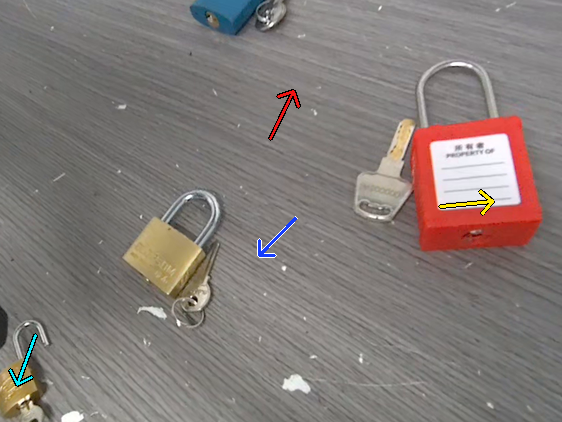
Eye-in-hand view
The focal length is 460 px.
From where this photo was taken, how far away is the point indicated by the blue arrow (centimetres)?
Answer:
22
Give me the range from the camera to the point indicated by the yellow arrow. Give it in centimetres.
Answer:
19
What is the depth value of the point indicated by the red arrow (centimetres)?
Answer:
26
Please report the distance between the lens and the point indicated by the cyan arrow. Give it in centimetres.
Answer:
19
